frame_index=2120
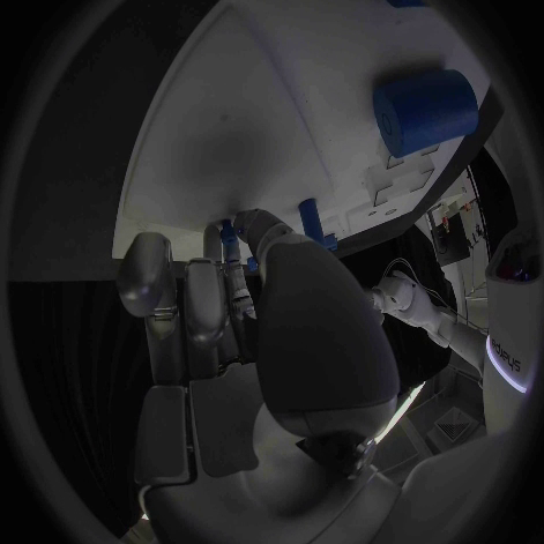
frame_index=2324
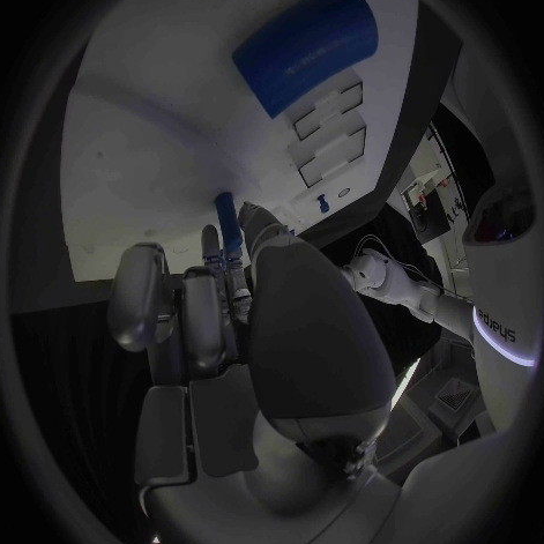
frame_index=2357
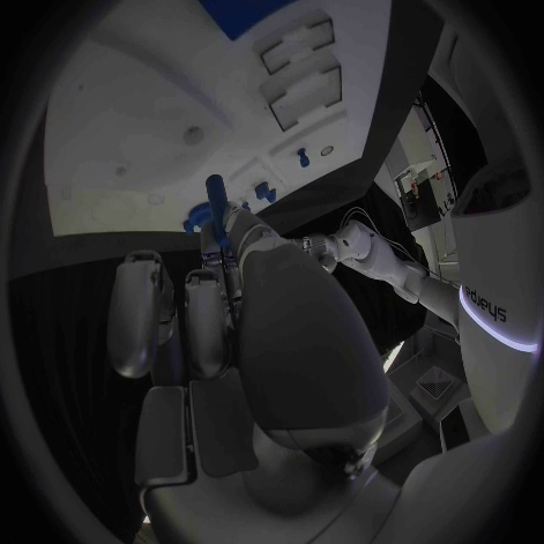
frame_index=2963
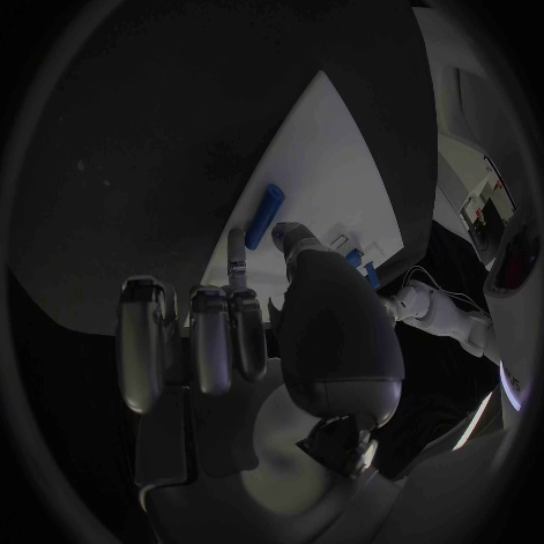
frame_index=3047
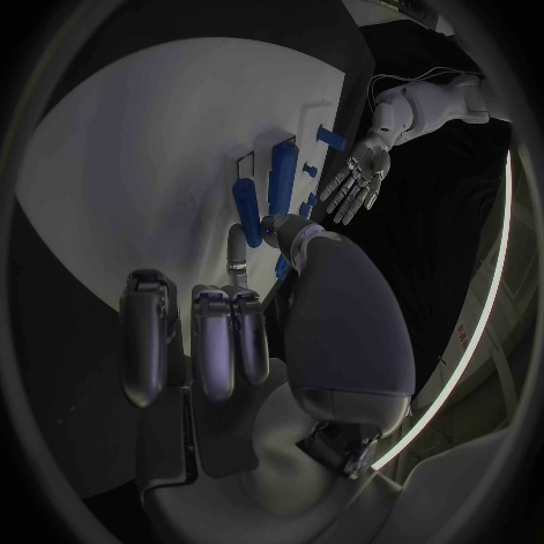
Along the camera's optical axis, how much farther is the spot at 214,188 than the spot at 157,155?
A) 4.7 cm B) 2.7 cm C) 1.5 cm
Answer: A)
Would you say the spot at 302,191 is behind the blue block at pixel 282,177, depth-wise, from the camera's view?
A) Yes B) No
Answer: A)
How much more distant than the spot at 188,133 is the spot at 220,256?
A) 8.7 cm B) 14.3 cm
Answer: A)
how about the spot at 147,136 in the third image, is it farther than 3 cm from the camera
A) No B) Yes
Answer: B)
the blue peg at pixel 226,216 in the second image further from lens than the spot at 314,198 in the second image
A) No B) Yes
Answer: A)
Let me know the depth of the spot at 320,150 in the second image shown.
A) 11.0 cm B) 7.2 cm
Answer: A)
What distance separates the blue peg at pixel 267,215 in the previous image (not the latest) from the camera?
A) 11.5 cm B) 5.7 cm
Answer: A)
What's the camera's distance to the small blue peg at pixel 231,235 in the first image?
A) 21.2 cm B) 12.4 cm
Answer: B)
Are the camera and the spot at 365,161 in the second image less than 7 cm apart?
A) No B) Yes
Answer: A)
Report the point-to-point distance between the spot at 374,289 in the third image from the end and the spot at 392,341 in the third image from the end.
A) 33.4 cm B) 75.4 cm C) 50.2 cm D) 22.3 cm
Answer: C)
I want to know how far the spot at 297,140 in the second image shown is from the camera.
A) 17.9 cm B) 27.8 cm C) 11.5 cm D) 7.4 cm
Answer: C)
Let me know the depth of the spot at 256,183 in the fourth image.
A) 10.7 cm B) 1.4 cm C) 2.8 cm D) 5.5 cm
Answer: A)
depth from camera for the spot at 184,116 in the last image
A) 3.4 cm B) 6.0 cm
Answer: B)
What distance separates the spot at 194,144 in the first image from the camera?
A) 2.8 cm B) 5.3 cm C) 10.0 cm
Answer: B)
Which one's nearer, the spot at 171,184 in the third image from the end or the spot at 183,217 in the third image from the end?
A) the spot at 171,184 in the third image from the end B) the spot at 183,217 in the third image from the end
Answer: A)
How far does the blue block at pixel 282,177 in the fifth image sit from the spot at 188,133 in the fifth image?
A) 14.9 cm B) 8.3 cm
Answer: B)
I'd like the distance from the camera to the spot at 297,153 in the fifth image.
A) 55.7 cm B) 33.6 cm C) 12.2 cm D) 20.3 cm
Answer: C)
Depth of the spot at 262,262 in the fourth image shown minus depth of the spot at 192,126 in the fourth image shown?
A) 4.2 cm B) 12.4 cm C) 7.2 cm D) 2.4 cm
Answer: B)
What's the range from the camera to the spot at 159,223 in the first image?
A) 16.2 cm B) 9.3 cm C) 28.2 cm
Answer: B)
